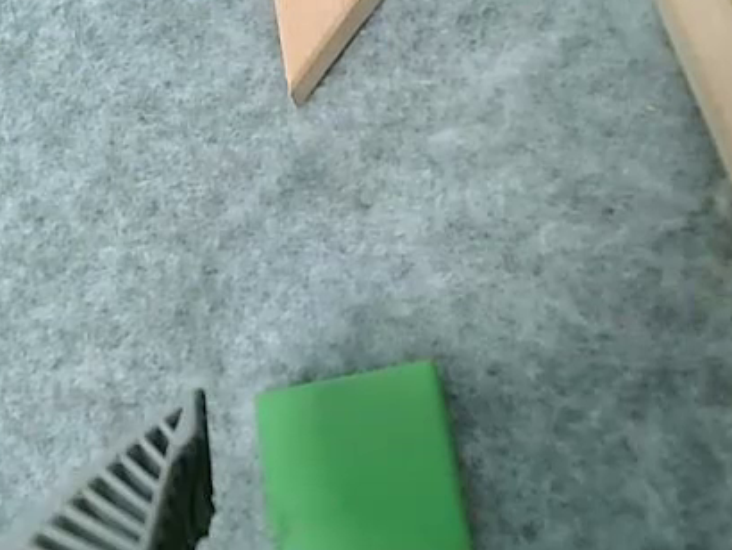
larger camera distance the small tan wooden triangle at (318, 0) or pixel (688, 163):
The small tan wooden triangle at (318, 0).
measured depth of pixel (482, 318):
156 mm.
distance camera to pixel (490, 54):
173 mm.
depth at pixel (520, 506):
145 mm.
d(pixel (520, 506), the small tan wooden triangle at (318, 0)):
114 mm.
estimated depth of pixel (731, 284):
146 mm.
range to pixel (511, 243):
159 mm.
